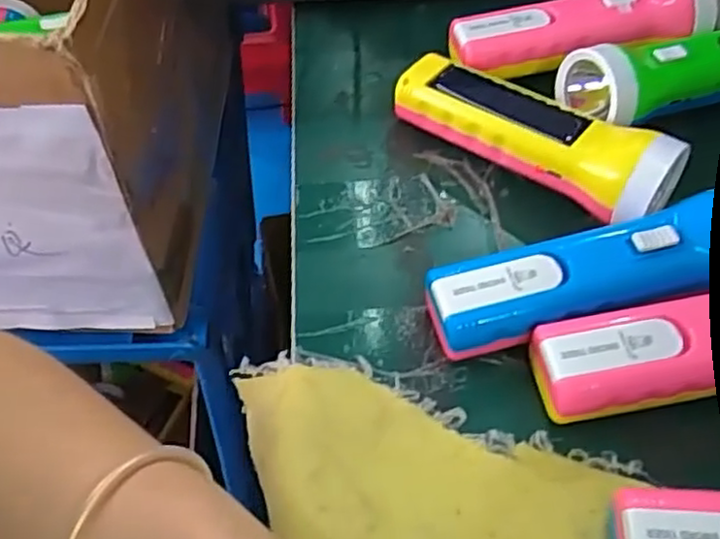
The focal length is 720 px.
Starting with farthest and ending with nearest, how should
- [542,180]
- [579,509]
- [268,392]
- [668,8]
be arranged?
[668,8]
[542,180]
[268,392]
[579,509]

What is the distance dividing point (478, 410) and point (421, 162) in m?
0.160

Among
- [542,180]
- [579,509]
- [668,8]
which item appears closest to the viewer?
[579,509]

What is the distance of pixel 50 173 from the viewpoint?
41.0cm

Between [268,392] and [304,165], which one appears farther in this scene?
[304,165]

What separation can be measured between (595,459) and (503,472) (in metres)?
0.042

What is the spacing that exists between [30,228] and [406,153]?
0.782ft

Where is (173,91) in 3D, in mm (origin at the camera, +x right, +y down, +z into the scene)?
(-132, -126, 510)

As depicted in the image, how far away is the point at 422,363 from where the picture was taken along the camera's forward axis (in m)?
0.342

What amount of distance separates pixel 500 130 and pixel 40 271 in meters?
0.316

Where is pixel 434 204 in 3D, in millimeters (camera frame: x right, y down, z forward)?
(41, -37, 402)

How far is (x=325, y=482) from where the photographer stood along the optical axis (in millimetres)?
303

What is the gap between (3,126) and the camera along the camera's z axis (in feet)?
1.281

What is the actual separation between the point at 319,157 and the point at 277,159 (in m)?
1.129

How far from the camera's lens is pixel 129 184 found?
435 millimetres

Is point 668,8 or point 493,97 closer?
point 493,97

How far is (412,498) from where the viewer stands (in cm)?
29.8

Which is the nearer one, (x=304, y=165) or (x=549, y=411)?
(x=549, y=411)

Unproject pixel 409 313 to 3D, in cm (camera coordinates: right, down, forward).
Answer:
(2.5, 2.2, 35.9)

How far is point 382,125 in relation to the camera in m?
0.439

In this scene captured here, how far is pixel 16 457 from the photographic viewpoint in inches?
9.73

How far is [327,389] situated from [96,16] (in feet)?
0.761

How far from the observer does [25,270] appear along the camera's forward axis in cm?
48.1
